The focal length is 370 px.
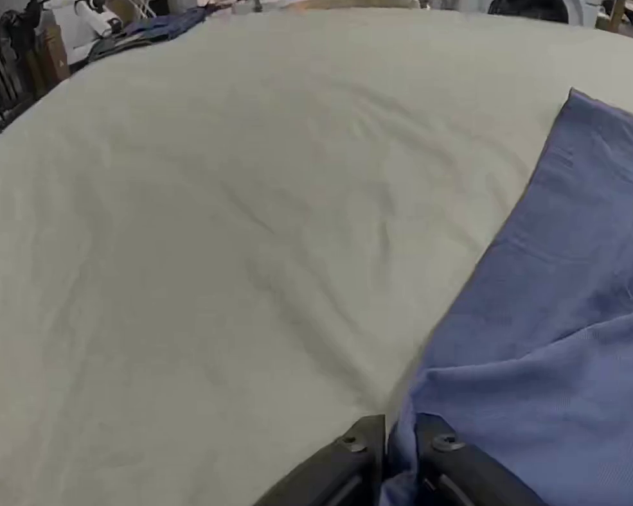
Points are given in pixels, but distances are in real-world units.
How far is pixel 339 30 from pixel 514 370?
0.689 meters

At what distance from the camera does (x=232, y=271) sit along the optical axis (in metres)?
0.225

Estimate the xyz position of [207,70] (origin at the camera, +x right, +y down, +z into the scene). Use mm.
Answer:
(-180, -278, 515)

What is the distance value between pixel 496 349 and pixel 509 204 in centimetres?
12.1

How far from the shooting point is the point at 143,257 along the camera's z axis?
0.246 metres

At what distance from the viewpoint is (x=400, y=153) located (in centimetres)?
28.8

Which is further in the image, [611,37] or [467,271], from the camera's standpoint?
[611,37]

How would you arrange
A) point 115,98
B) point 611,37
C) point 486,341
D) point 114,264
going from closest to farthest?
point 486,341
point 114,264
point 115,98
point 611,37

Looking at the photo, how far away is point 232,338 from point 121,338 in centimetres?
7.5

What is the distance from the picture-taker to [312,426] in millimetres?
157

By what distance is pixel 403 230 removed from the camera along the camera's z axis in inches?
8.99

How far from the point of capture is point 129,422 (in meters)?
0.168

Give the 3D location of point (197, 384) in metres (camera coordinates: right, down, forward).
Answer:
(-0.064, 0.067, 0.178)

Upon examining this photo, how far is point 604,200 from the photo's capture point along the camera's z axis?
0.679 ft

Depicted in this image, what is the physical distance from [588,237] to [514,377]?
119mm

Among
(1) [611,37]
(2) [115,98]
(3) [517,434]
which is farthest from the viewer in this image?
(1) [611,37]

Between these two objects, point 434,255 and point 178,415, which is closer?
point 178,415

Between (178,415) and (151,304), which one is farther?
(151,304)

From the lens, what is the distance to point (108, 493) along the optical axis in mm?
143

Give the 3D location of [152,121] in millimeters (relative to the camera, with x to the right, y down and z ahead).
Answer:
(-203, -156, 403)

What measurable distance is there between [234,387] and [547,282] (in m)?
0.181

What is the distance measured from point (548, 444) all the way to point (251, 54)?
2.072ft

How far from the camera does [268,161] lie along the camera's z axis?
11.86 inches
